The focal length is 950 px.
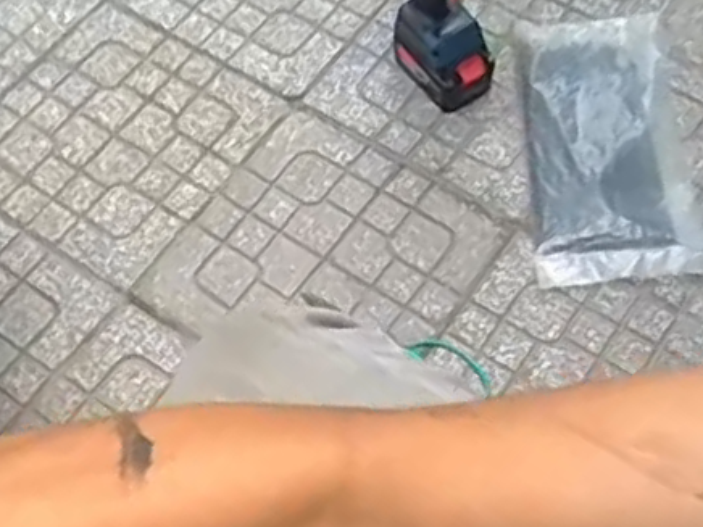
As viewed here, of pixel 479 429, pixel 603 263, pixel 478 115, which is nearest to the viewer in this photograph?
pixel 479 429

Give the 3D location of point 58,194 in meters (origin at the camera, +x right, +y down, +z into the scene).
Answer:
(-0.323, -0.076, 1.075)

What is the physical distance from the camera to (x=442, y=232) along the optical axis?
101.7cm

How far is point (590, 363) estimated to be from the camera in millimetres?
935

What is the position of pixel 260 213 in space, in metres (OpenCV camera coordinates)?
(-0.098, -0.054, 1.043)

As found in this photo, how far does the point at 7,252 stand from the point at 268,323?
0.684m

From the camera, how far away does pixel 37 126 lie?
3.660ft

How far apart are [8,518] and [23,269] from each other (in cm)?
78.4

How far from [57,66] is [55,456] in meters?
0.936

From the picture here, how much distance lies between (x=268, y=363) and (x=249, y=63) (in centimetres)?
77.1

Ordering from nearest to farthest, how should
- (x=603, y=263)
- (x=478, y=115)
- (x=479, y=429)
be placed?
(x=479, y=429), (x=603, y=263), (x=478, y=115)

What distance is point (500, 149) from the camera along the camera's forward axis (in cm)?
105.0

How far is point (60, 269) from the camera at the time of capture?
1.027 metres

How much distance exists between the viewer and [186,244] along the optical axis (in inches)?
40.60

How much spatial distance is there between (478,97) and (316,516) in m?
0.853

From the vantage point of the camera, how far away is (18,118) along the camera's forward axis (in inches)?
44.26

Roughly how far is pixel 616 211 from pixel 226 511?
0.761m

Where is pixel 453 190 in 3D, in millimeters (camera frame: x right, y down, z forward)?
(112, -79, 1043)

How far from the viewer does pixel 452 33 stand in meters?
1.045

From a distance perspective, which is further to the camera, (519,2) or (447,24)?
(519,2)

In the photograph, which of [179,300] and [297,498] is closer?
[297,498]

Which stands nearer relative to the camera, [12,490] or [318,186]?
[12,490]

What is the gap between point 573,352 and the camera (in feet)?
3.084
